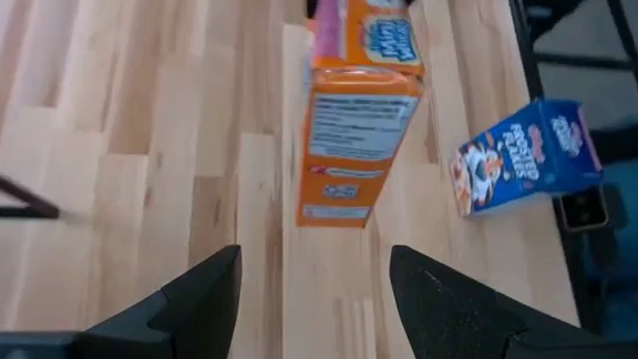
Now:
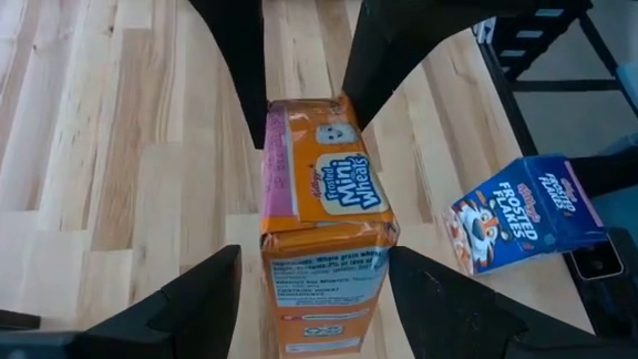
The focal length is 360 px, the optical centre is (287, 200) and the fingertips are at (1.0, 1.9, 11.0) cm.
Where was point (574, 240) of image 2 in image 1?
[572, 181]
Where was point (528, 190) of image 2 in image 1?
[538, 130]
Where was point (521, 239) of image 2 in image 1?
[522, 179]
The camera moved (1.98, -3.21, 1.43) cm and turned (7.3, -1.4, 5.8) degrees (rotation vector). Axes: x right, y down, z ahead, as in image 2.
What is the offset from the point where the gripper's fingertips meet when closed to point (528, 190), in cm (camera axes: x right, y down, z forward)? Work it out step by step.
Match in image 1: (538, 130)
Lens distortion: small
With the camera's turn undone = (538, 130) rotated by (-7.3, 1.4, -5.8) degrees = (540, 151)
Disparity in y = 151 − 190 = -39 px
Pixels from centre = 151 − 200 = -49 px
Depth = (focal length × move down − pixels from centre × move ahead) / disparity = (360 × (-3.21) − (-49) × 1.43) / (-39) = (-1155.6 − (-70.07)) / (-39) = -1085.53 / (-39) = 27.8 cm
Right of the camera ≈ 18.8 cm
Down from the camera ≈ -0.8 cm
Offset = (right, down, depth) − fingertips = (18.8, -0.8, 27.8) − (1.0, 1.9, 11.0) = (17.8, -2.7, 16.8) cm
Between the fingers? no
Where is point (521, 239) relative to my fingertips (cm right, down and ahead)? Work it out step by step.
Match in image 1: (522, 179)
Lens distortion: small
With the camera's turn undone = (522, 179) rotated by (-7.3, 1.4, -5.8) degrees = (533, 200)
Disparity in y = 200 − 239 = -39 px
Pixels from centre = 200 − 200 = 0 px
Depth = (focal length × move down − pixels from centre × move ahead) / disparity = (360 × (-3.21) − 0 × 1.43) / (-39) = (-1155.6 − 0) / (-39) = -1155.6 / (-39) = 29.6 cm
Right of the camera ≈ 19.4 cm
Down from the camera ≈ 3.3 cm
Offset = (right, down, depth) − fingertips = (19.4, 3.3, 29.6) − (1.0, 1.9, 11.0) = (18.4, 1.4, 18.6) cm
Between the fingers? no
